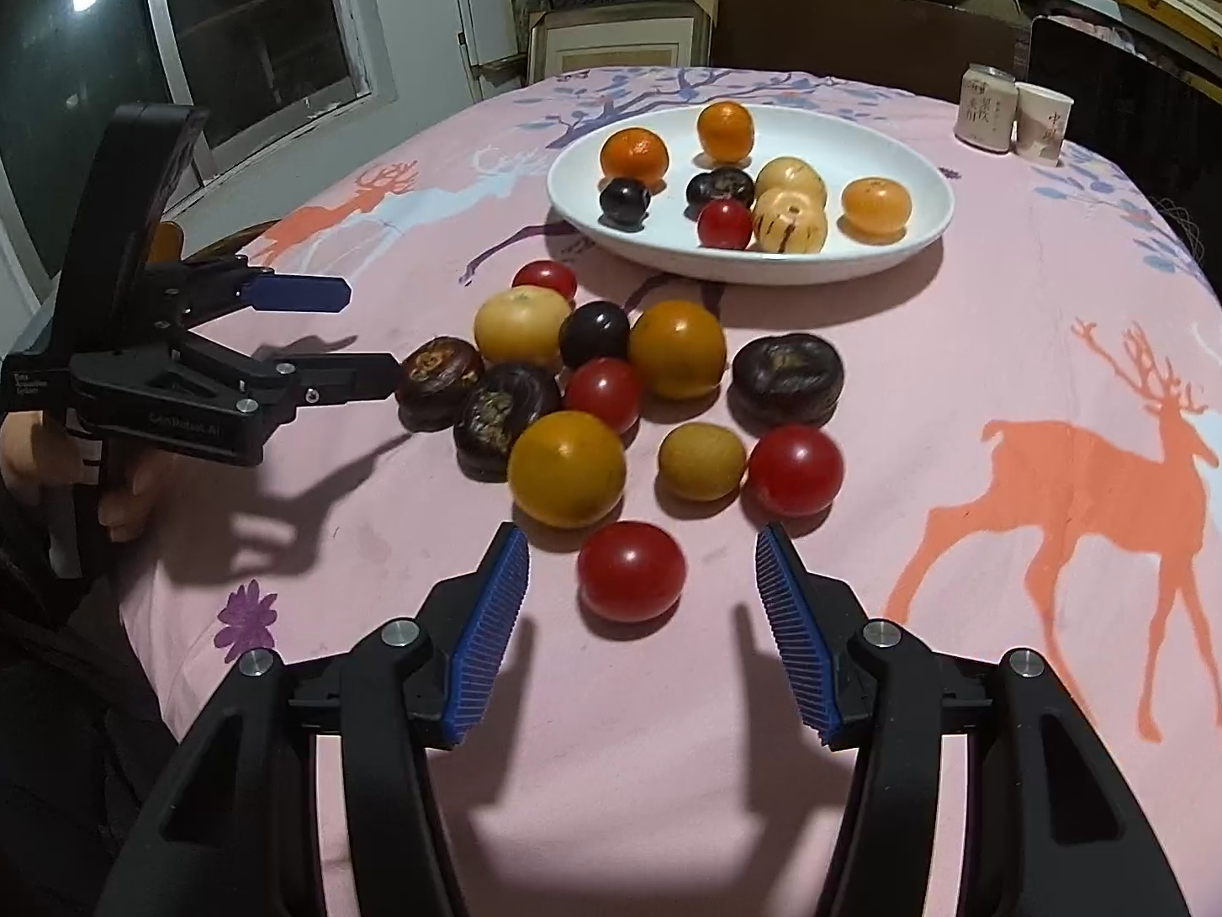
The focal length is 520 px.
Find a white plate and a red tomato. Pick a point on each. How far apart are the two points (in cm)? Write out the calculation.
White plate: pixel (839, 150), depth ~ 34.9 cm
Red tomato: pixel (629, 567), depth ~ 13.2 cm
Difference in the image plane ~ 28.6 cm
Depth difference = 34.9 - 13.2 = 21.7 cm
Straight-line distance = sqrt(difference in the image plane**2 + depth difference**2) = sqrt(28.6**2 + 21.7**2) = 35.9 cm
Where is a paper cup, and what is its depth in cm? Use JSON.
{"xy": [1044, 112], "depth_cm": 35.3}
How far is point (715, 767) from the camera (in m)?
0.11
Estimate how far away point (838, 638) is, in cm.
7.6
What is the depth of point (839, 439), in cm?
18.5
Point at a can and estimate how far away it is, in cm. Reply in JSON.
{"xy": [988, 100], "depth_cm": 37.8}
